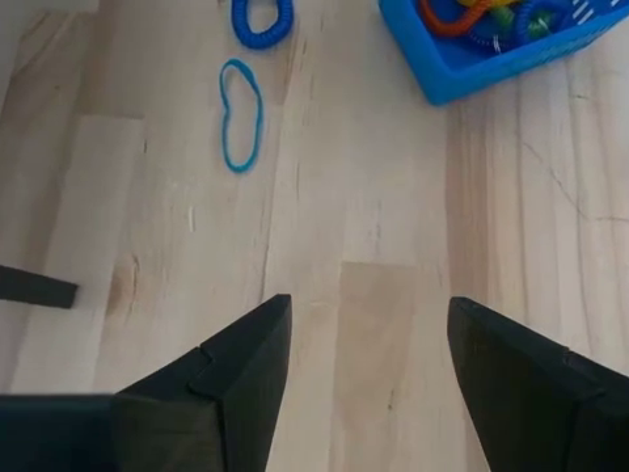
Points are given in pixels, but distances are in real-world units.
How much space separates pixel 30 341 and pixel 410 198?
244 millimetres

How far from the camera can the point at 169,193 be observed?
275 mm

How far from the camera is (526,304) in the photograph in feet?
0.842

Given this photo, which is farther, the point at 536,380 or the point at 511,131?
the point at 511,131

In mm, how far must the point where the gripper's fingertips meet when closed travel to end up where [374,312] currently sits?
152

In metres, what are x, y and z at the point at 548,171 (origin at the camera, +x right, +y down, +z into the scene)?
(0.158, -0.044, 0.277)

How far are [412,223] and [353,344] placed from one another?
84mm

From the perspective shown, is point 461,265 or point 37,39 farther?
point 37,39

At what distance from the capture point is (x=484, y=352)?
83 millimetres

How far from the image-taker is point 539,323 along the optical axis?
25.4cm

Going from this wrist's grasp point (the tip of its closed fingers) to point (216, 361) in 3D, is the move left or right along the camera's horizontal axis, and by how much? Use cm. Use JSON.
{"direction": "left", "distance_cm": 3.3}

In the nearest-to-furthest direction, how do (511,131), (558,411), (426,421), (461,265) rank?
(558,411), (426,421), (461,265), (511,131)

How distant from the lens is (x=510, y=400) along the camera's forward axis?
0.073 metres

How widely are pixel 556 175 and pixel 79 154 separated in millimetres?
314

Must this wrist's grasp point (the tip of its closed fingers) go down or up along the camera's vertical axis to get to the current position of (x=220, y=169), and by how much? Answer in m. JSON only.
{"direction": "up", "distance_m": 0.062}

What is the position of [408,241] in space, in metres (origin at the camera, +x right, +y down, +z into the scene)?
(0.060, 0.004, 0.267)

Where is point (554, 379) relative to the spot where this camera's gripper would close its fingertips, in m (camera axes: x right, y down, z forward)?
(0.019, 0.003, -0.046)

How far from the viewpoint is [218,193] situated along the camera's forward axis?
0.275 m

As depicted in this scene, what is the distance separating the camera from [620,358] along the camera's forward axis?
0.248 m

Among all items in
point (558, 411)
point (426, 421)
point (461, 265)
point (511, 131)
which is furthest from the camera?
point (511, 131)

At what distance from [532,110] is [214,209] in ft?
0.744

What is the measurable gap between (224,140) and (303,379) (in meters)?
0.159

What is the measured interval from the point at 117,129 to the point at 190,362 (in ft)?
0.847

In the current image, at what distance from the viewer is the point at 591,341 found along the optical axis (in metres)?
0.251

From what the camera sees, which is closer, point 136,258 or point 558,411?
point 558,411

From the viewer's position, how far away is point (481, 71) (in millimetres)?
240

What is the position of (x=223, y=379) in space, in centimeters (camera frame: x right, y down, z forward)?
(-1.3, 2.1, 6.4)
